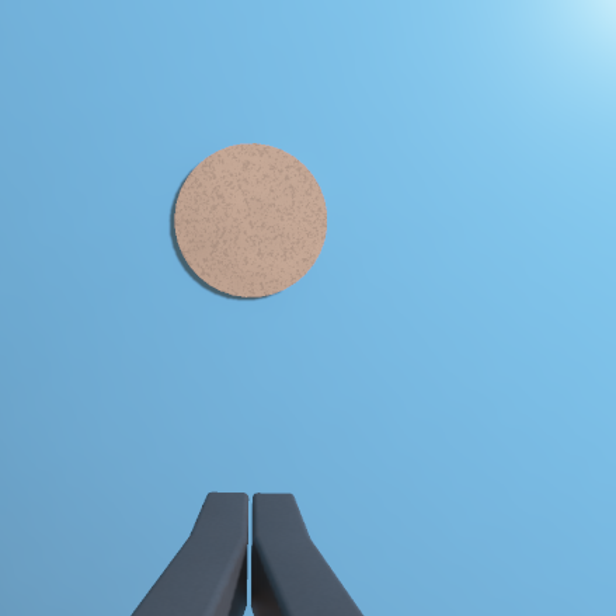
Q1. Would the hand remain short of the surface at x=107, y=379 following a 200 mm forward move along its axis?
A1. yes

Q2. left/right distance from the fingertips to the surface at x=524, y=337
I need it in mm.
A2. right by 180 mm

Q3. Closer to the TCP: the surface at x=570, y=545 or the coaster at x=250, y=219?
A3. the coaster

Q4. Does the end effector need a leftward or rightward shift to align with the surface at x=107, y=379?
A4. left

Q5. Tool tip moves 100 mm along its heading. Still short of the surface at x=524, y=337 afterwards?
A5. yes

